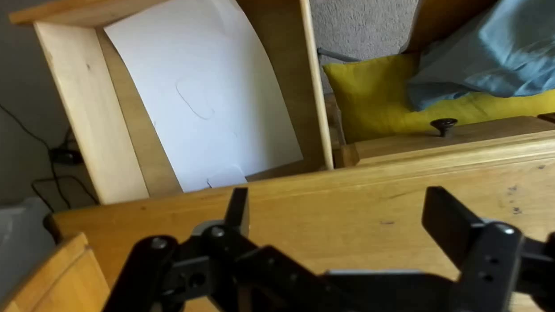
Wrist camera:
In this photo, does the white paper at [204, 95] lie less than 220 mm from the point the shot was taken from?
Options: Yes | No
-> No
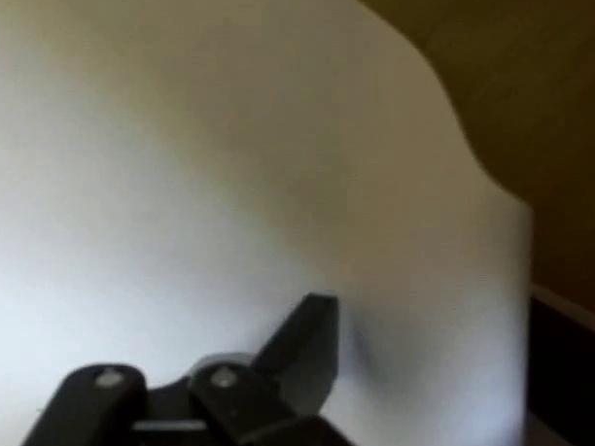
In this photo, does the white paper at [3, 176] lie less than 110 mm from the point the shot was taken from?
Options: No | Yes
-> No
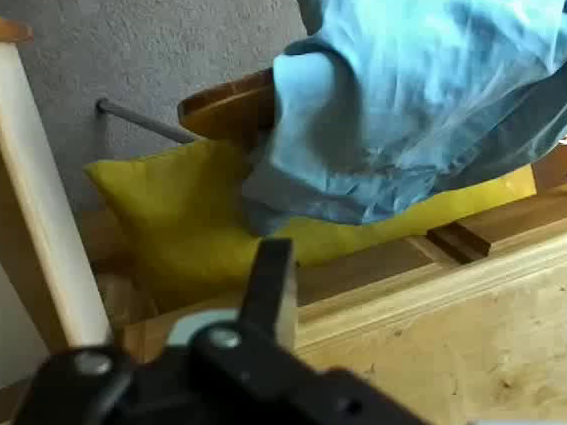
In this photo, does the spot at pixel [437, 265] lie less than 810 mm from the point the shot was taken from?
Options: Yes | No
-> Yes
